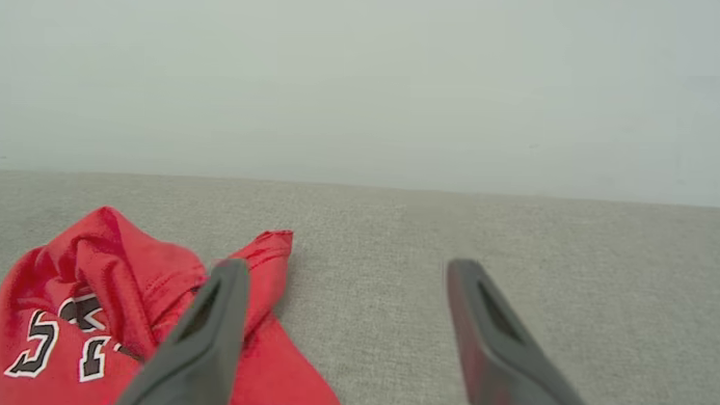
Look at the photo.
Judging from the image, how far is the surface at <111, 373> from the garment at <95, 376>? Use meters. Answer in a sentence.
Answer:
In the real scene, the surface at <111, 373> and the garment at <95, 376> are separated by 0.008 meters, point to point.
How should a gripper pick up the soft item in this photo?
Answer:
Pinch a raised fold and lift gently.
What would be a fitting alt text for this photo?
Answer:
A crumpled red garment with white and black lettering lies on a gray surface in front of a gripper's two fingers.
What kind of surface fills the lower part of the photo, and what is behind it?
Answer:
It is a flat, gray, textured surface with a plain pale wall behind it.
